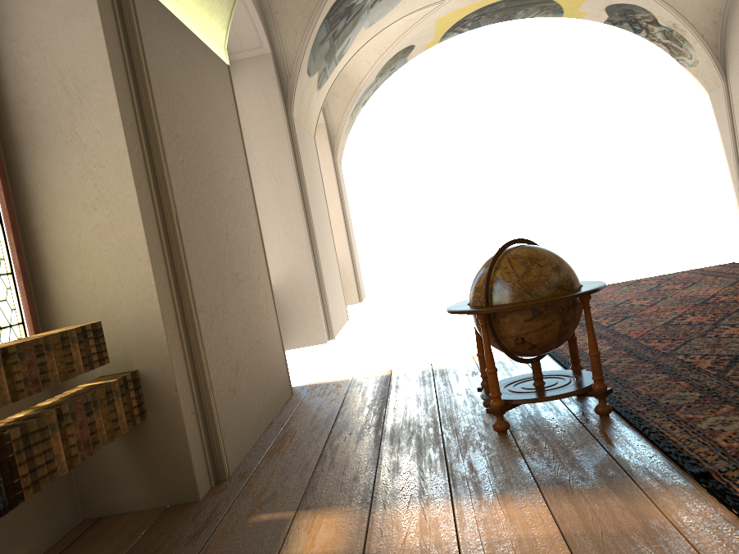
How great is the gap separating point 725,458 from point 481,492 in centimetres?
142

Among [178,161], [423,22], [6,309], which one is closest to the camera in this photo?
[6,309]

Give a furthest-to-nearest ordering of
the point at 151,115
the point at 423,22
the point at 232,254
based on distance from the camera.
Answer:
1. the point at 423,22
2. the point at 232,254
3. the point at 151,115

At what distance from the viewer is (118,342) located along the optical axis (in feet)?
17.2

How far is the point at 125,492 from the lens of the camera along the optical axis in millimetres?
5292

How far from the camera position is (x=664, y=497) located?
12.6ft

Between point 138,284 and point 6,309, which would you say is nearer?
point 6,309

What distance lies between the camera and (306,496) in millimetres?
4923

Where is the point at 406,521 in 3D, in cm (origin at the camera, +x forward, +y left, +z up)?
(416, -22, -141)

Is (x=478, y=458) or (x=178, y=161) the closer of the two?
(x=478, y=458)

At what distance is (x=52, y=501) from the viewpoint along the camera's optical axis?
497cm

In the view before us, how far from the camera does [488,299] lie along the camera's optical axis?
5591 millimetres

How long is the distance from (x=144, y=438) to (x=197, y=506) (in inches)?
24.9

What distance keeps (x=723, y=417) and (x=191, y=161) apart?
463 cm

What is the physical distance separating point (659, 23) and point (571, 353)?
57.2 ft

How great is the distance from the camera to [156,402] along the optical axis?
5.24 meters

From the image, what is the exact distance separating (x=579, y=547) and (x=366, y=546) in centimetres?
114

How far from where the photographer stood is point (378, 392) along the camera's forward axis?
791 centimetres

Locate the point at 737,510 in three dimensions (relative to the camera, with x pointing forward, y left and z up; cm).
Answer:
(349, -178, -113)

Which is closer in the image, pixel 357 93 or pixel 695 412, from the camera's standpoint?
pixel 695 412

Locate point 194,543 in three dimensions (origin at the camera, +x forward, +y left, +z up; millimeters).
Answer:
(4420, 1077, -1641)

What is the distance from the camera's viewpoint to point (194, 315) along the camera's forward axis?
5.64 meters

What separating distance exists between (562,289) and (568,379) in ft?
2.77
